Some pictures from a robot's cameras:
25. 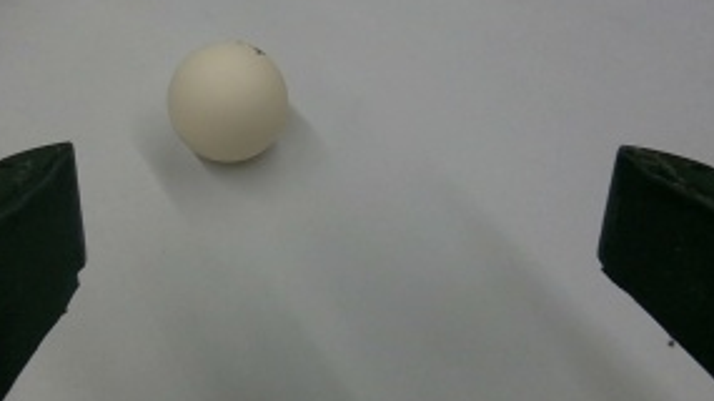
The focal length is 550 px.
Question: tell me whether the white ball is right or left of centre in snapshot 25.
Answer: left

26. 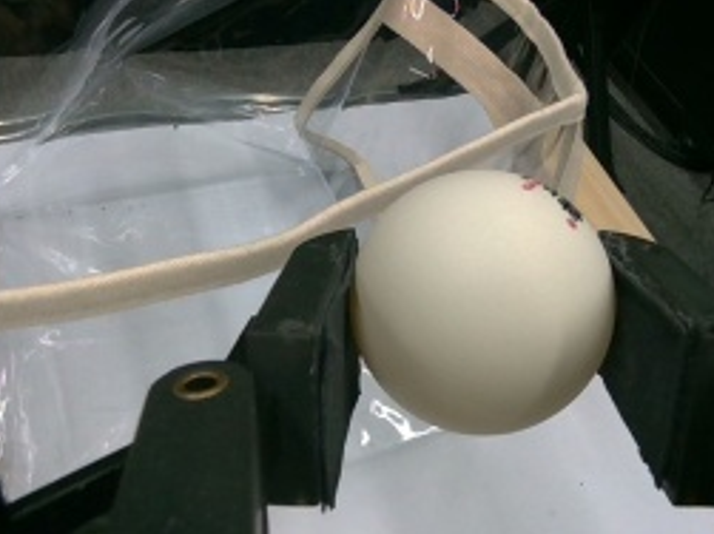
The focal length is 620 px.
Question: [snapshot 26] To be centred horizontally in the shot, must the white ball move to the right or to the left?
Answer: left

